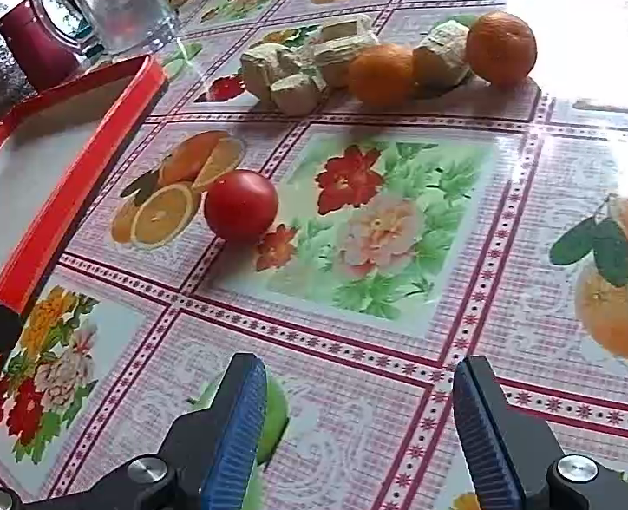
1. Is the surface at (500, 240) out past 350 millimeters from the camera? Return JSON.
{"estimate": false}
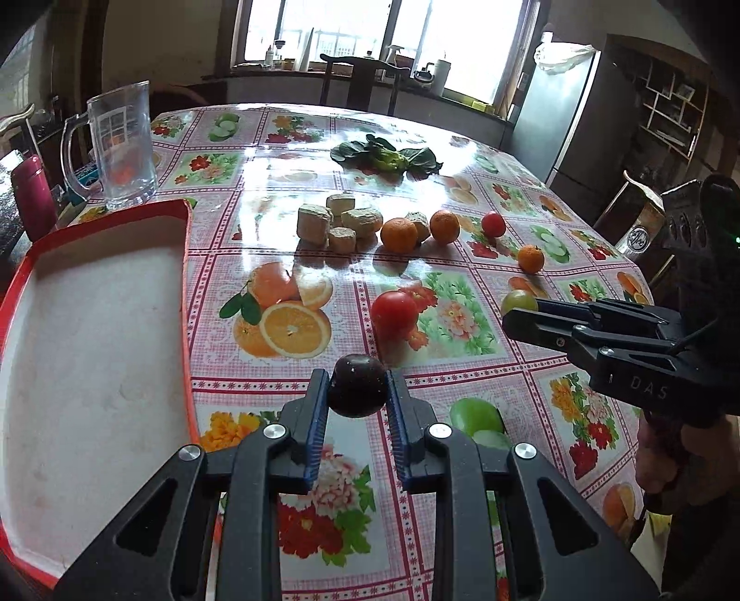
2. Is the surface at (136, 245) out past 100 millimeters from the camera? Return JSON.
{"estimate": true}
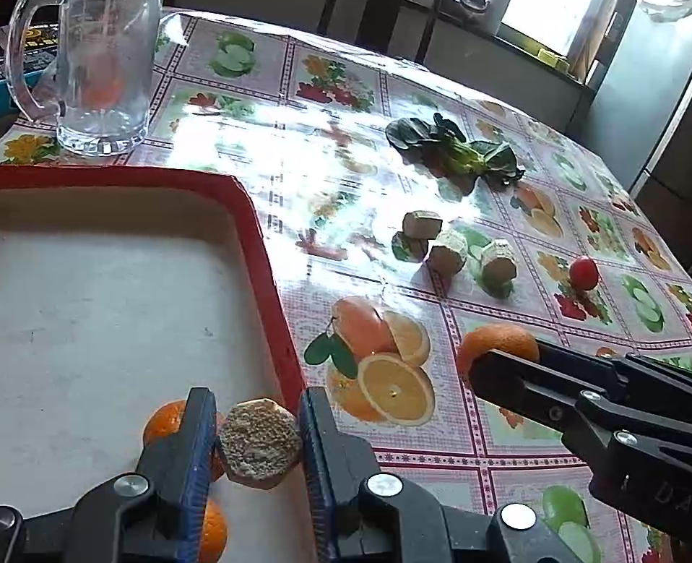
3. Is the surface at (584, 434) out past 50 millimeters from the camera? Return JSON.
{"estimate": true}
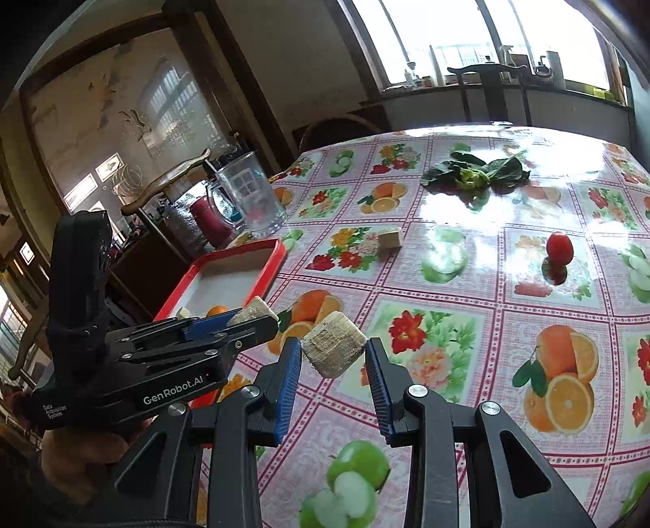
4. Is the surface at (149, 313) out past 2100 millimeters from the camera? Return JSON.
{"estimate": false}
